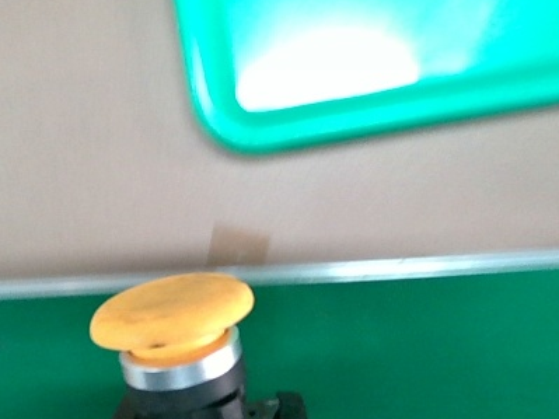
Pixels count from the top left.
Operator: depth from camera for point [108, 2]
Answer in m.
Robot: The camera is 0.265 meters from point [108, 2].
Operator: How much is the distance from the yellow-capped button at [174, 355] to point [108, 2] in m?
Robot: Close to 0.204 meters.
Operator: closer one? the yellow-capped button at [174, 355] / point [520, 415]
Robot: The yellow-capped button at [174, 355], I think.
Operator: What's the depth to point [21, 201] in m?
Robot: That's 0.270 meters.
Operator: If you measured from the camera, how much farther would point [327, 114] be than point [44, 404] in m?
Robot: Approximately 0.051 meters.
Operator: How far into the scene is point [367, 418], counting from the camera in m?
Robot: Approximately 0.206 meters.
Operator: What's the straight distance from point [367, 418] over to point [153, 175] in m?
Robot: 0.152 meters
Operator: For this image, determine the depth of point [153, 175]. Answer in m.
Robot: I'd say 0.271 meters.
